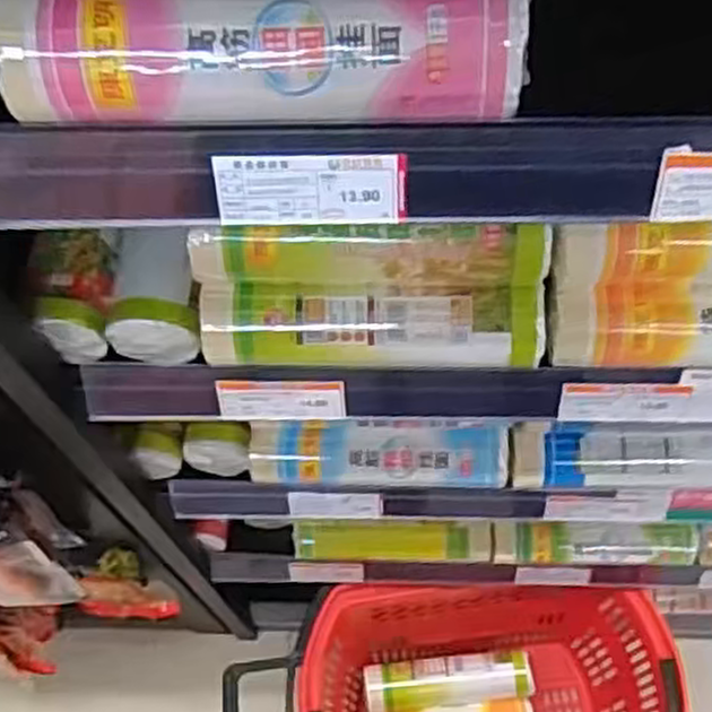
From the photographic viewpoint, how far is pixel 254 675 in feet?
3.601

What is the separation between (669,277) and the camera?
56.7 centimetres

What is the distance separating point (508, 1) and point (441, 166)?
8.1 centimetres

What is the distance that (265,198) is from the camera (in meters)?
0.442

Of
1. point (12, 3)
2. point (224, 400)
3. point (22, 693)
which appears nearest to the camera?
point (12, 3)

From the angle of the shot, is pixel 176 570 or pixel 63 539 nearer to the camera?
pixel 63 539

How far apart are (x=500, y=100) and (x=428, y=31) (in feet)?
0.146

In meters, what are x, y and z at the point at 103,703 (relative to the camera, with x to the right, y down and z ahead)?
(-0.414, 0.570, 1.424)

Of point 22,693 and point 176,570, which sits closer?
point 176,570

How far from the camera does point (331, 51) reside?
0.387 m

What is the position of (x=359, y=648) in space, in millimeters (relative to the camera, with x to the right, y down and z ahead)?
(6, 420, 1247)

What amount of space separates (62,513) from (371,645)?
547 mm

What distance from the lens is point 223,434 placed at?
0.827 m

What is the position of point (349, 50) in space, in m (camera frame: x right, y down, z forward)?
(-0.003, -0.135, 0.387)

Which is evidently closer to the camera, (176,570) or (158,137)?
(158,137)

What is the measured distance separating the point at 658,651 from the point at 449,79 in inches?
36.23

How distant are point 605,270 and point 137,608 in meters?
0.801

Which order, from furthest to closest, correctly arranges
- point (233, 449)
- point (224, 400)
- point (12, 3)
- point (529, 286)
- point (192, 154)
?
point (233, 449), point (224, 400), point (529, 286), point (192, 154), point (12, 3)

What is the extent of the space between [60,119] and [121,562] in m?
0.689

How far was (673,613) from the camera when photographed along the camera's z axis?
1286mm

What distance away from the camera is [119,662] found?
4.739 feet

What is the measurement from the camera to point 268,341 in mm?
608

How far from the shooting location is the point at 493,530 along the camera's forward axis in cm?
103.7
